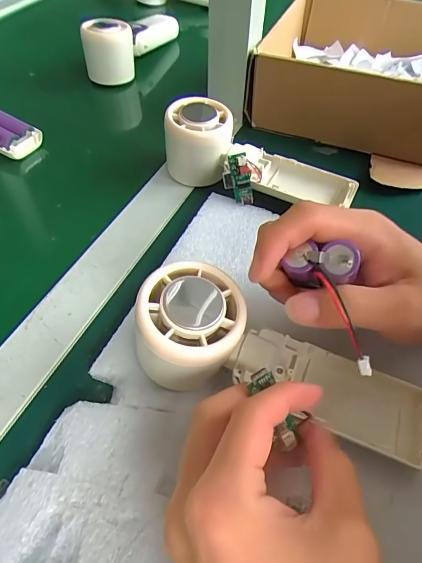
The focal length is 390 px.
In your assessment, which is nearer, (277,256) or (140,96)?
(277,256)

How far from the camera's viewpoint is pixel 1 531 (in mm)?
180

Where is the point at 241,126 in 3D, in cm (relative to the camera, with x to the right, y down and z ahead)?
(3.2, -16.2, 40.8)

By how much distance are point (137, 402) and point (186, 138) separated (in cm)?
20.4

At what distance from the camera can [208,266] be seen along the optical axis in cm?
21.0

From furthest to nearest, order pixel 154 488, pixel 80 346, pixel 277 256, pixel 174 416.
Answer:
1. pixel 80 346
2. pixel 174 416
3. pixel 154 488
4. pixel 277 256

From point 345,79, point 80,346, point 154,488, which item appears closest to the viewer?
point 154,488

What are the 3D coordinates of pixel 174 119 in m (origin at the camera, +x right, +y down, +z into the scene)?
(-0.030, -0.132, 0.320)

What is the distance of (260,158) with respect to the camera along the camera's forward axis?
1.112ft

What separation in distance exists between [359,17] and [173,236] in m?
0.404

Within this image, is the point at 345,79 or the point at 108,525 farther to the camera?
the point at 345,79

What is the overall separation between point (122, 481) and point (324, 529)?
0.106 meters

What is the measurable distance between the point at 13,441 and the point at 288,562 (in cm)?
16.3

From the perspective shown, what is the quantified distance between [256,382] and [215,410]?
0.079ft

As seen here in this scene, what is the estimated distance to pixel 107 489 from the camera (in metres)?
0.193

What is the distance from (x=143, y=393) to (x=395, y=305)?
0.459 feet

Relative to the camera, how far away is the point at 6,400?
0.751 ft

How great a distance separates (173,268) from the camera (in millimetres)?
205

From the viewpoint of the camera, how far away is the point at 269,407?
160 millimetres

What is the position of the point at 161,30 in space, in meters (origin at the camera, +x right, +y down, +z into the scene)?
(-0.066, -0.332, 0.517)

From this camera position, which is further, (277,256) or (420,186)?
(420,186)

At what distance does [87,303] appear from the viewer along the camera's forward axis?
0.271 m

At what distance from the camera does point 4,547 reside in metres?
0.177
